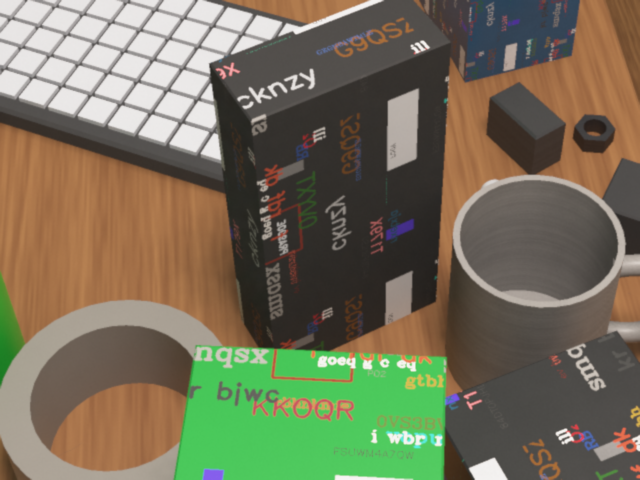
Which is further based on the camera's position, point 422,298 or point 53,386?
point 422,298

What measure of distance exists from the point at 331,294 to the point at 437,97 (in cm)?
11.5

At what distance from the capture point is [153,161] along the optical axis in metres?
0.747

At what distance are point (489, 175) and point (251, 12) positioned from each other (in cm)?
17.9

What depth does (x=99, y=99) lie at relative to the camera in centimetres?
76.9

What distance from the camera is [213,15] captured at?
81.0 cm

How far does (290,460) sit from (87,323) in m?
0.212

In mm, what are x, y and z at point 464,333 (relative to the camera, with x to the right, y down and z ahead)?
(66, 42, 627)

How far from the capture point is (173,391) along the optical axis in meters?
0.665

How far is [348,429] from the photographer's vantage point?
1.491ft

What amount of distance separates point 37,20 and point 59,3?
0.018 metres

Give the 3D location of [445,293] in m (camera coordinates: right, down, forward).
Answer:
(0.063, 0.027, 0.698)

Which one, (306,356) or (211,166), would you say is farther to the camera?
(211,166)

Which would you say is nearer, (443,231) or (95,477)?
(95,477)

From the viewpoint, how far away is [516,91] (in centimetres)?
74.3

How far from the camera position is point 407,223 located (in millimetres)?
632

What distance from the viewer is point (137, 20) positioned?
809 mm
